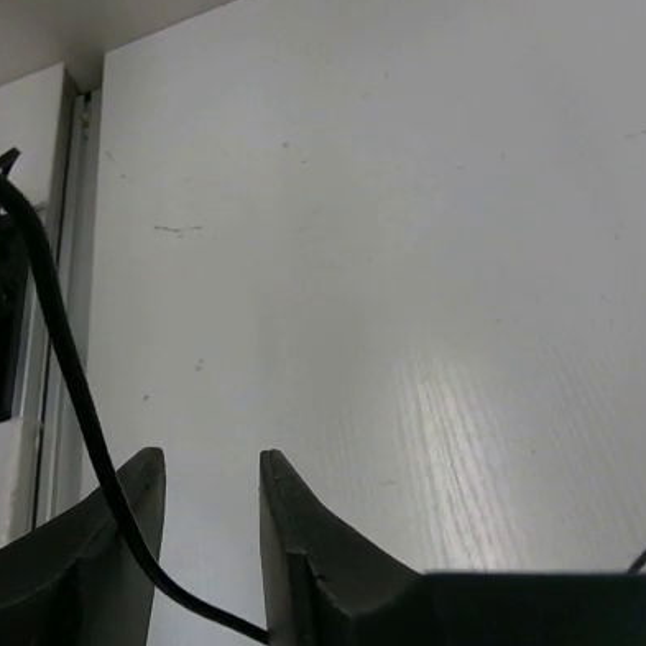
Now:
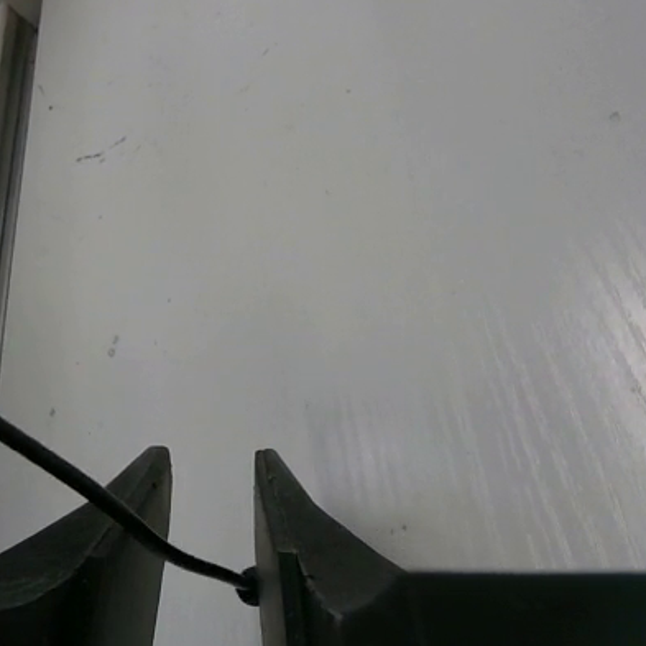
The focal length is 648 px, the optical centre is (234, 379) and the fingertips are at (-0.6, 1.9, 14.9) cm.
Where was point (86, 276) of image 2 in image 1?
[170, 313]
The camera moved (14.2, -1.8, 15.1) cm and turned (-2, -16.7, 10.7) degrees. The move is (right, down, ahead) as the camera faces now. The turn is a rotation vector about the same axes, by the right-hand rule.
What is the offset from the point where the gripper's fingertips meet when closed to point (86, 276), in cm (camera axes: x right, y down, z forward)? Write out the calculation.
Match in image 1: (170, 313)
Lens distortion: small
With the camera's turn undone = (170, 313) rotated by (2, 16.7, -10.7) degrees = (346, 285)
Disparity in x = 346 - 86 = 260 px
Pixels from centre = 346 - 234 = 112 px
Depth = (focal length * move right - pixels from centre * move ahead) / disparity = (648 * 14.2 - 112 * 15.1) / 260 = (9201.6 - 1691.2) / 260 = 7510.4 / 260 = 28.9 cm
Right of the camera = (x - centre x) * depth / focal length = (86 - 234) * 28.9 / 648 = -6.6 cm
Down from the camera = (y - centre y) * depth / focal length = (276 - 379) * 28.9 / 648 = -4.6 cm
From the fingertips = (right, down, depth) - fingertips = (-6.6, -4.6, 28.9) - (-0.6, 1.9, 14.9) = (-6.0, -6.5, 14.0) cm
Between the fingers? no
